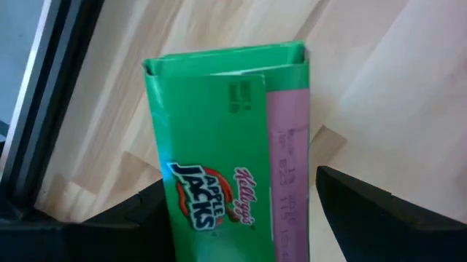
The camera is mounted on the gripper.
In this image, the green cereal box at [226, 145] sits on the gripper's left.
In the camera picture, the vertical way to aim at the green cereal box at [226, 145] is up.
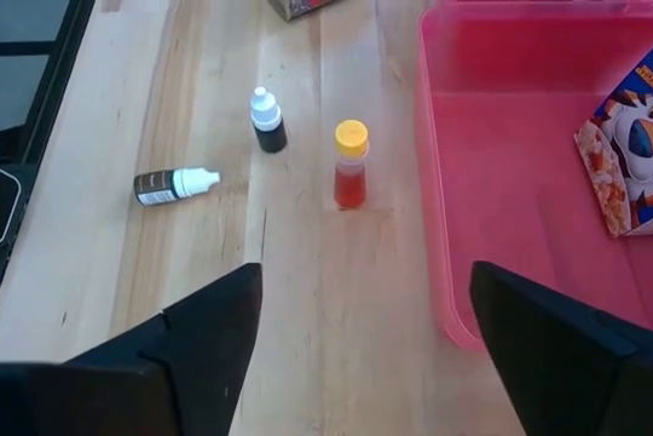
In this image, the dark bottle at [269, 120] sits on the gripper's left.
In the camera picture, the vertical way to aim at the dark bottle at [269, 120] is up.
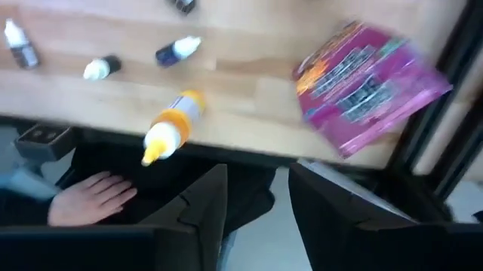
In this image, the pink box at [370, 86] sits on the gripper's right.
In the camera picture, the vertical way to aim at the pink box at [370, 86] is up.
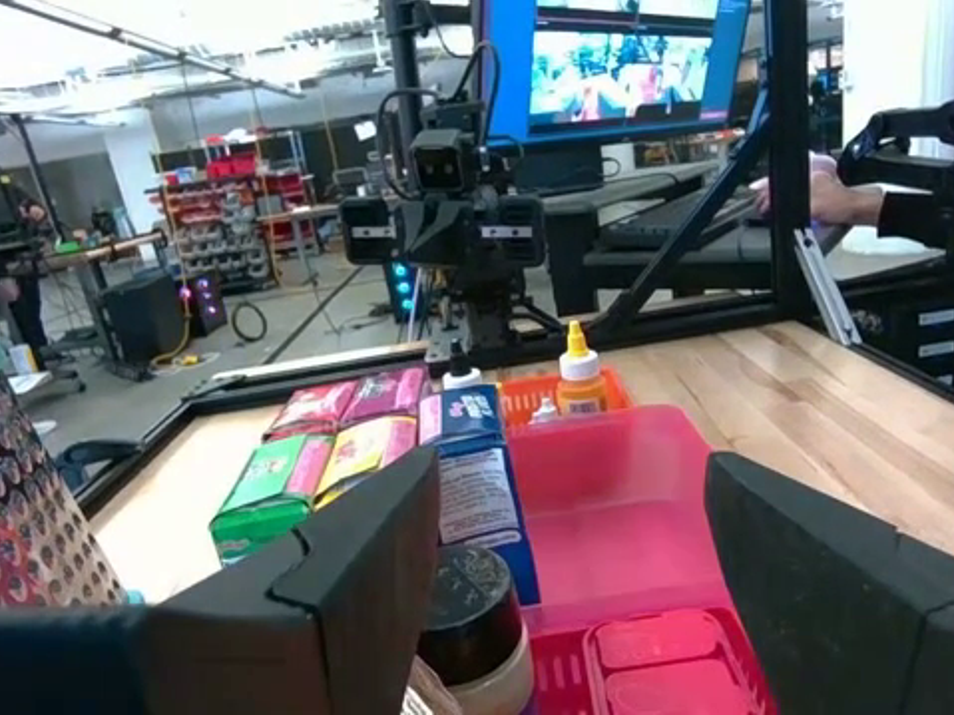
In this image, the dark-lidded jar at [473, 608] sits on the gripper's left.
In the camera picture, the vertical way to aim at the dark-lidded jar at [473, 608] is down.
